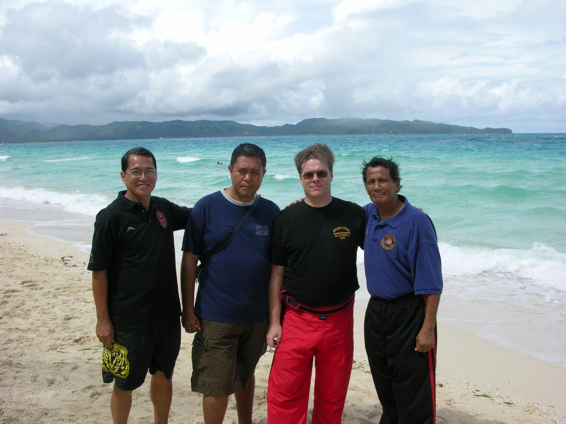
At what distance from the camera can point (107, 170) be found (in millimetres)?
27250

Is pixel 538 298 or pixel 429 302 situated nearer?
pixel 429 302

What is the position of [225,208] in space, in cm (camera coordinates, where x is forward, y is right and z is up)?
(285, -43, 2)

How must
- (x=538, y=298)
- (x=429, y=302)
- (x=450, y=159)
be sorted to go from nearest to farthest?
(x=429, y=302) → (x=538, y=298) → (x=450, y=159)

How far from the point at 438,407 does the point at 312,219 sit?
234cm

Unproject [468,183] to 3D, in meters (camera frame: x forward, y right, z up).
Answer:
(18.34, 9.02, 1.39)

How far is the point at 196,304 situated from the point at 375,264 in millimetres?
1366

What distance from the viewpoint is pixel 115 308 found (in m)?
2.66

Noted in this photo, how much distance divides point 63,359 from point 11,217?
976cm

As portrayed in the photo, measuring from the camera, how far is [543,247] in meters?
9.09

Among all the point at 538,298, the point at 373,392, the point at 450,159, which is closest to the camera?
the point at 373,392

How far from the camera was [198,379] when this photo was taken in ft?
9.05

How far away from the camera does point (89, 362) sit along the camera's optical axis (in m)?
3.96

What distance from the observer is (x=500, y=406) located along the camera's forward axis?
364 cm

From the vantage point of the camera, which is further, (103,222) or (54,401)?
(54,401)

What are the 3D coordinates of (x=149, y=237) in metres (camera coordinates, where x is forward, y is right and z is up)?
(2.72, -0.96, -0.18)

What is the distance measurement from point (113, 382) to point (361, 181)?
58.9 feet

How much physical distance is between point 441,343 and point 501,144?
156 feet

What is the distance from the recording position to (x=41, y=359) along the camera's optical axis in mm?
3900

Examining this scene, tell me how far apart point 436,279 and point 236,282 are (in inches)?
53.7

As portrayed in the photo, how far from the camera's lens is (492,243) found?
958 centimetres

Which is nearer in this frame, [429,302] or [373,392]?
[429,302]

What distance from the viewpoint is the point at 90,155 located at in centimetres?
4572
